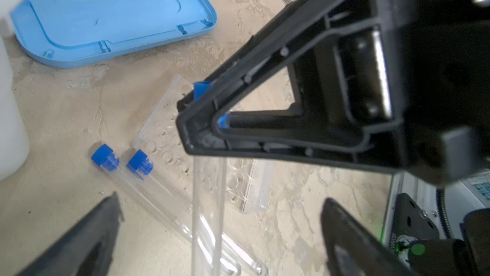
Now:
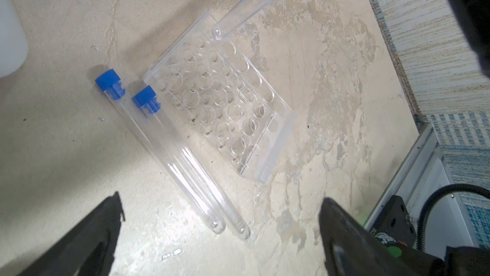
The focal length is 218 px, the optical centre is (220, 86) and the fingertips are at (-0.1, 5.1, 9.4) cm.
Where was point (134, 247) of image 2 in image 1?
out of view
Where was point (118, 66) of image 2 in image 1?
[110, 140]
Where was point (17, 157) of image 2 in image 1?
[24, 251]
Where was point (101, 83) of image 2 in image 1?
[97, 159]
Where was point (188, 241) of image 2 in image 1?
out of view
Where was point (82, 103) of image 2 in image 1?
[82, 182]
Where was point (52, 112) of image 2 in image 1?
[55, 198]
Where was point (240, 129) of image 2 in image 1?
[230, 166]
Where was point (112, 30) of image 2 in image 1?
[100, 112]
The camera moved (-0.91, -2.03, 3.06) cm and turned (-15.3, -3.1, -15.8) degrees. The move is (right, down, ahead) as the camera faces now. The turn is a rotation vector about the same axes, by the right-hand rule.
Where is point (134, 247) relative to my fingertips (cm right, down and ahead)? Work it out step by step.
Match in image 1: out of view, so can't triangulate
Estimated depth ≈ 16.6 cm
Right of the camera ≈ -6.5 cm
Down from the camera ≈ 11.5 cm
From the fingertips = (right, down, depth) - fingertips = (-6.5, 11.5, 16.6) - (-0.1, 5.1, 9.4) = (-6.4, 6.4, 7.2) cm
Would closing now pinch that exact spot? no
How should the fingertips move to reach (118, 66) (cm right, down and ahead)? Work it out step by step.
Match in image 1: (110, 140)
Lens distortion: small, but non-square pixels can throw off triangulation
Estimated depth ≈ 18.2 cm
Right of the camera = (x - centre x) * depth / focal length = (118 - 220) * 18.2 / 218 = -8.5 cm
Down from the camera = (y - centre y) * depth / focal length = (66 - 86) * 18.2 / 218 = -1.7 cm
From the fingertips = (right, down, depth) - fingertips = (-8.5, -1.7, 18.2) - (-0.1, 5.1, 9.4) = (-8.4, -6.8, 8.8) cm
Would closing now pinch that exact spot? no
